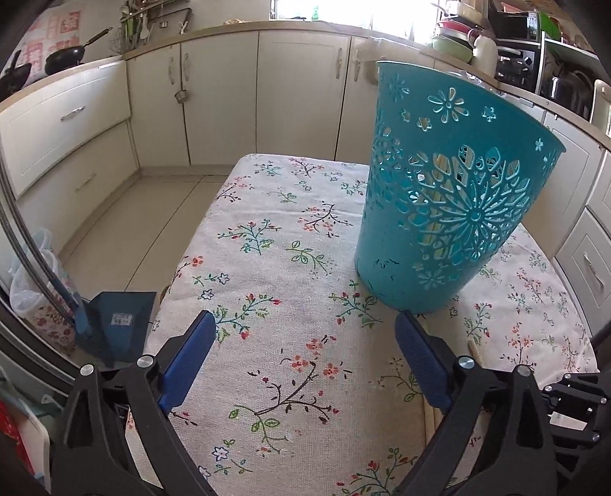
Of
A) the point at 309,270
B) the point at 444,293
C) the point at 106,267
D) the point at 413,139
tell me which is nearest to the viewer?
the point at 413,139

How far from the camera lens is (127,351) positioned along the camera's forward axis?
44.8 centimetres

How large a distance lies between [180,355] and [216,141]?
1144 millimetres

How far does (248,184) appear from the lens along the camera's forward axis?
0.891 ft

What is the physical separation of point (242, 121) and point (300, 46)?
43.2 centimetres

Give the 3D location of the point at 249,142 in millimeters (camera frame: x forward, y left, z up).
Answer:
(1006, 257, 495)

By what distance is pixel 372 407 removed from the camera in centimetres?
11.4

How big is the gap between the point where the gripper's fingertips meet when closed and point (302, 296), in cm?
4.0

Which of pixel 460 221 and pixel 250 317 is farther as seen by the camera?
pixel 250 317

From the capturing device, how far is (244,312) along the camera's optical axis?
0.512 feet

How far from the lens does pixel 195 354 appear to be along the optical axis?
86 mm

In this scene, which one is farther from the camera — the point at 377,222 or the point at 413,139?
the point at 377,222

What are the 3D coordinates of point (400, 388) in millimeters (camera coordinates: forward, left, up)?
(123, -62, -91)

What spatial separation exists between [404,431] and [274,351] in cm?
9.9

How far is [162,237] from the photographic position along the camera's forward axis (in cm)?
81.0

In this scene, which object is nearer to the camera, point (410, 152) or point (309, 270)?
point (410, 152)

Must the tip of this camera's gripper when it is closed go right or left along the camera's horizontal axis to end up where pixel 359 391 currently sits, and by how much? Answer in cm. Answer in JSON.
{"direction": "right", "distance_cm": 3.4}

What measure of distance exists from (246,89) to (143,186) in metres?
0.784

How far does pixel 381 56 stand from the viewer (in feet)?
1.963

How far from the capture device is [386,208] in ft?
0.435

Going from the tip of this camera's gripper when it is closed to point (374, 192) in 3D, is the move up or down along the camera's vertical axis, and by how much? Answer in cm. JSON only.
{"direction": "up", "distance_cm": 7.0}

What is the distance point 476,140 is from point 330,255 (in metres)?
0.152

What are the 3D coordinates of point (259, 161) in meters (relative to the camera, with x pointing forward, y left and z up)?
(0.315, 0.064, 0.123)

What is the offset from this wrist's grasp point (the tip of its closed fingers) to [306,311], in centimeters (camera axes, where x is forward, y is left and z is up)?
(3.1, -0.2, -1.0)

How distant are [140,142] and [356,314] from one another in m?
1.389

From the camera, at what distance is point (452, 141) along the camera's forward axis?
8.0 cm

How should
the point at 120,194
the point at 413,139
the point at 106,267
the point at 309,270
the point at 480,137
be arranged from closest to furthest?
the point at 480,137, the point at 413,139, the point at 309,270, the point at 106,267, the point at 120,194
